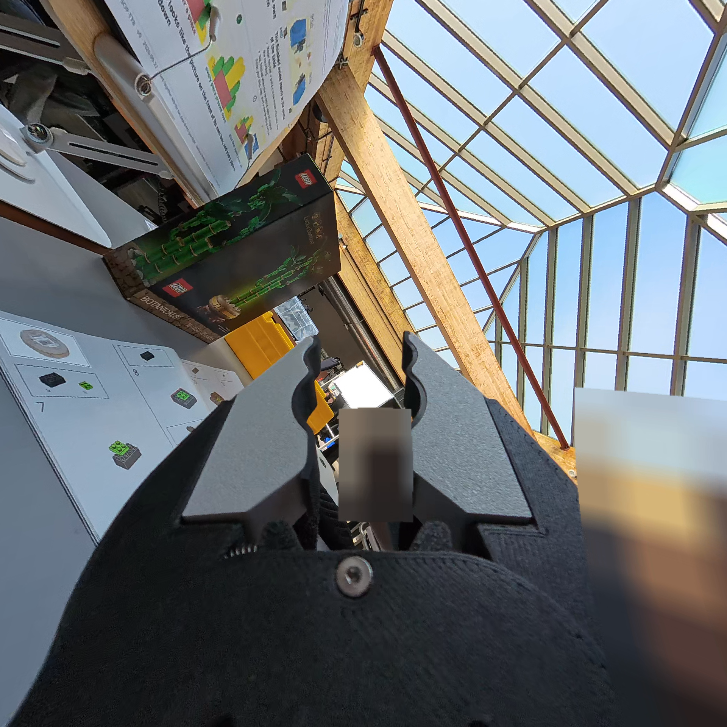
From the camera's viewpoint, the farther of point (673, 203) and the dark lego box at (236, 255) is point (673, 203).
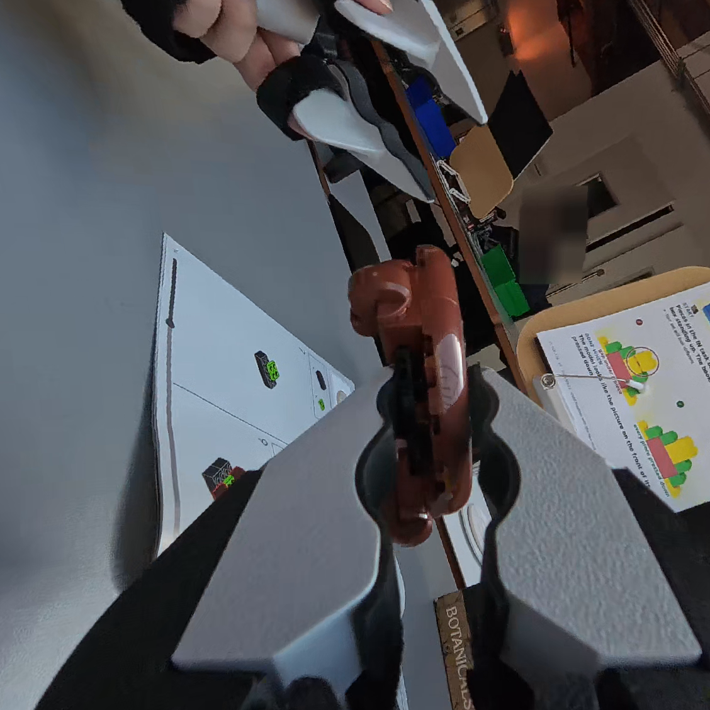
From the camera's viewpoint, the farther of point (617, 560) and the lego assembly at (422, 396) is the lego assembly at (422, 396).
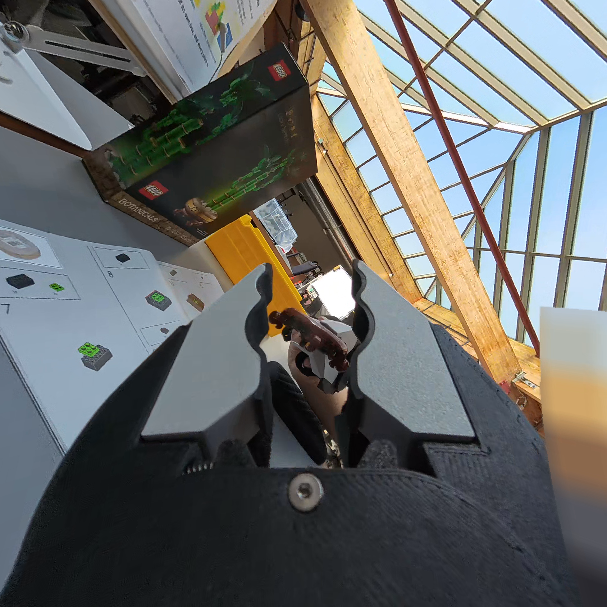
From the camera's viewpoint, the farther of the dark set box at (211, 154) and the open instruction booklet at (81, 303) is the dark set box.
